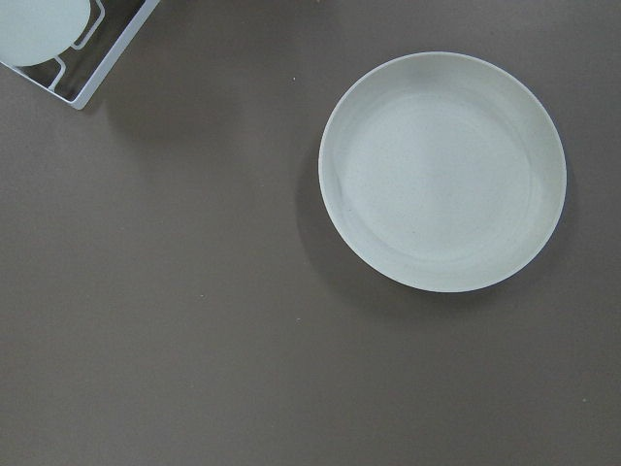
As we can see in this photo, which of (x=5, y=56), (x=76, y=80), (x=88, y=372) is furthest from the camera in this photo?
(x=76, y=80)

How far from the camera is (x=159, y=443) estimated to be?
35.7 centimetres

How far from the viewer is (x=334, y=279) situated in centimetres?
37.5

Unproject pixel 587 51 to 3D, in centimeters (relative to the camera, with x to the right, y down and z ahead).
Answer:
(24.7, -16.4, 40.1)

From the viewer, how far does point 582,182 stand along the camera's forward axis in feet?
1.270

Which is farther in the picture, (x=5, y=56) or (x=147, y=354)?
(x=147, y=354)

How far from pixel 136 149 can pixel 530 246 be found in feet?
1.106

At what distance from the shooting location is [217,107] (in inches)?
15.43

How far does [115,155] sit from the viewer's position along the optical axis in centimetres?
38.5

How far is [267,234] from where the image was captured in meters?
0.379

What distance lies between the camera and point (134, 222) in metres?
0.379

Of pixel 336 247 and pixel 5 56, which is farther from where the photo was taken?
pixel 336 247

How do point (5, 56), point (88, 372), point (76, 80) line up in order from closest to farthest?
1. point (5, 56)
2. point (88, 372)
3. point (76, 80)

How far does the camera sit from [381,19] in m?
0.405

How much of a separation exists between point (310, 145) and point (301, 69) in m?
0.069

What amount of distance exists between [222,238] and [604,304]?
1.057 ft

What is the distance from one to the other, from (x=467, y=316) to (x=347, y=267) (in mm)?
106

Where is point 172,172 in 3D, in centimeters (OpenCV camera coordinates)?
(-11.8, -5.4, 38.4)

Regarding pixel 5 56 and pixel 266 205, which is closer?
pixel 5 56

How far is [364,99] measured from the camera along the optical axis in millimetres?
379

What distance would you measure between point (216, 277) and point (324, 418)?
0.470 ft

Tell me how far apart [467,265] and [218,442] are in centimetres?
24.5

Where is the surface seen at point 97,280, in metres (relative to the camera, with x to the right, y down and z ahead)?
(-0.176, 0.037, 0.372)
